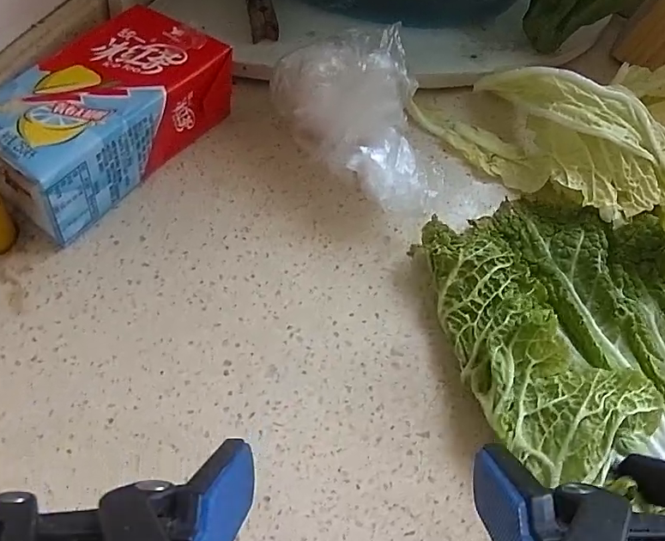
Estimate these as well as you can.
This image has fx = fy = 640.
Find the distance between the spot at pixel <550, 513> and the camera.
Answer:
Looks like 0.098 metres.
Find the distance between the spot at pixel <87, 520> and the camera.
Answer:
Looks like 0.090 metres.
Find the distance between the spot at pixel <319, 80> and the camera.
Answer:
Looks like 0.262 metres.
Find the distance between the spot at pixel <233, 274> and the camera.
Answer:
Looks like 0.245 metres.
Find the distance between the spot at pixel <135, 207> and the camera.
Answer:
Looks like 0.258 metres.
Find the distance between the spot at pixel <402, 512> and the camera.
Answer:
Looks like 0.199 metres.
